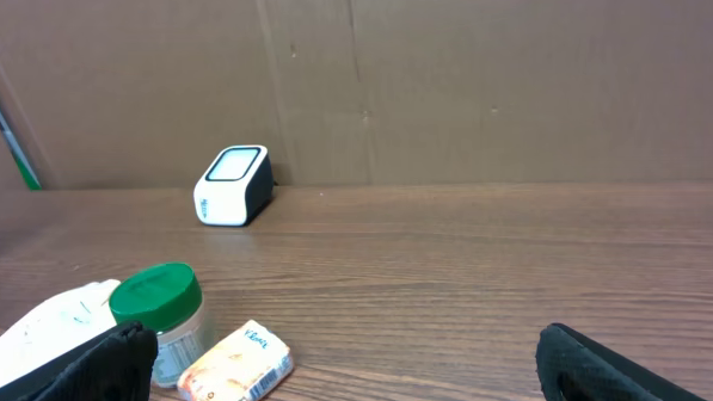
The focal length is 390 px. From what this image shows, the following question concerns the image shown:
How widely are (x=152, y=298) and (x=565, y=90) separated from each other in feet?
1.799

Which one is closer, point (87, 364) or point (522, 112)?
point (87, 364)

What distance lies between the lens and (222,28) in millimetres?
615

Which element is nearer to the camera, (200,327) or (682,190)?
(200,327)

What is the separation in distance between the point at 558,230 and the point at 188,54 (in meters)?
0.630

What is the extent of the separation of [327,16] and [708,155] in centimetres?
55.6

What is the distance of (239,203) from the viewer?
560mm

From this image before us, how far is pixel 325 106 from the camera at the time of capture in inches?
24.69

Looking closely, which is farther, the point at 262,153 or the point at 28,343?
the point at 262,153

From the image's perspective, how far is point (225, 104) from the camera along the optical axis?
675 mm

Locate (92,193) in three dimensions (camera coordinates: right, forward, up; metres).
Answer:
(-0.559, 0.809, 0.014)

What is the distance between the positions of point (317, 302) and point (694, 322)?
12.94 inches

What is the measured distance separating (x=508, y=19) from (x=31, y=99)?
936mm

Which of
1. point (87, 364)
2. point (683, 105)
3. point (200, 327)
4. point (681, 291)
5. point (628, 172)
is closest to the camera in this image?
point (87, 364)

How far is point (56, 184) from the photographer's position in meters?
0.905

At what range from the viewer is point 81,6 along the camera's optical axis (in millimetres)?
671

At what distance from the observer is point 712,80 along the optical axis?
0.479 metres

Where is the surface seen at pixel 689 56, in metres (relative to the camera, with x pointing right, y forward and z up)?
(0.410, 0.475, 0.177)

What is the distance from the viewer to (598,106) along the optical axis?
1.722 ft

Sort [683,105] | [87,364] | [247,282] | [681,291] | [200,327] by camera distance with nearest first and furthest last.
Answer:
[87,364]
[200,327]
[681,291]
[247,282]
[683,105]

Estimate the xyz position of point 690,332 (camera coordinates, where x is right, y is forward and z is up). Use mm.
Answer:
(267, 309, -106)

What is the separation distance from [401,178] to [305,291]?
0.976 ft

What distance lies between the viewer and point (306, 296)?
411 mm
